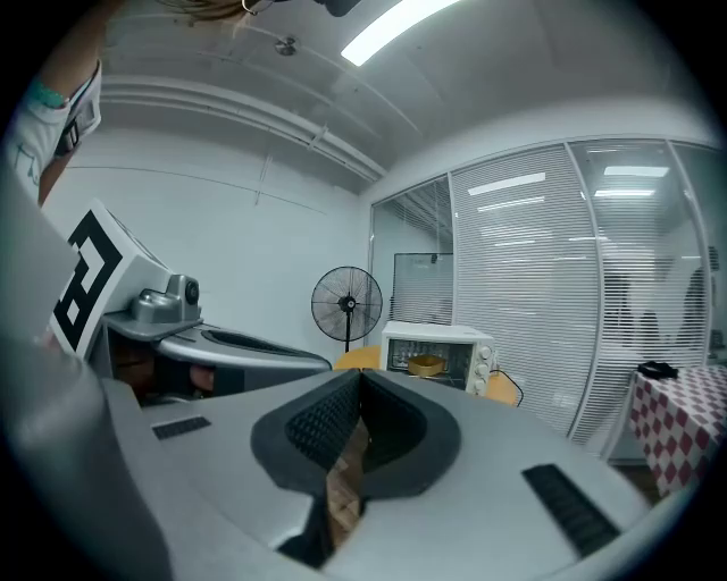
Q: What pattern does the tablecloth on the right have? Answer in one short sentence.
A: It has a red and white checked pattern.
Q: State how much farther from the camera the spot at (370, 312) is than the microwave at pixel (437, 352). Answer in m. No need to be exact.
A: 1.2
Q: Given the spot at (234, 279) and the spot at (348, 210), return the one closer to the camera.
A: spot at (234, 279)
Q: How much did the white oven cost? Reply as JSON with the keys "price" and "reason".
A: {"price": null, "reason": "The photo doesn't show what the oven cost, so I can't tell."}
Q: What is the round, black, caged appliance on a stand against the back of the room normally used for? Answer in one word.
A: Cooling
